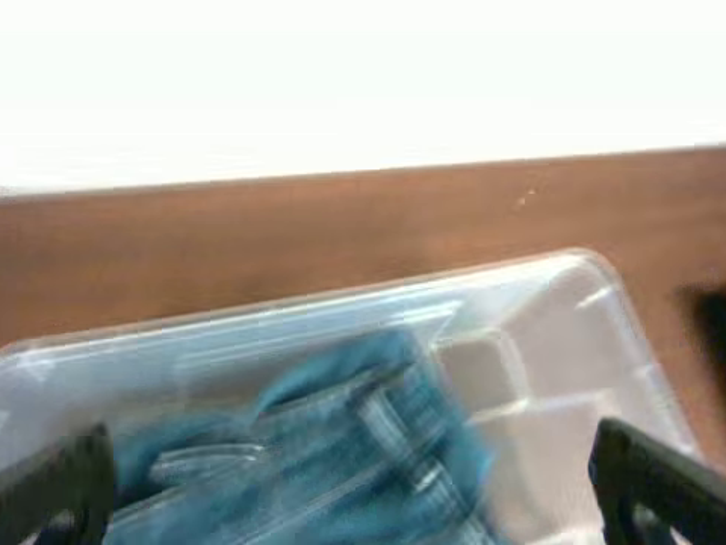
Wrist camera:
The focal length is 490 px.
farther one between the jeans at [324, 439] and pixel [359, 106] = Pixel [359, 106].
nearer item, pixel [232, 189] vs the container at [280, 315] = The container at [280, 315].
estimated depth of pixel [335, 451] = 280 mm.
foreground pick, pixel [161, 68] vs pixel [380, 479] = Pixel [380, 479].
pixel [596, 124] observed depth = 528 mm.
range to pixel [277, 238] = 455 mm.
the container at [280, 315] to the jeans at [324, 439] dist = 76 mm.
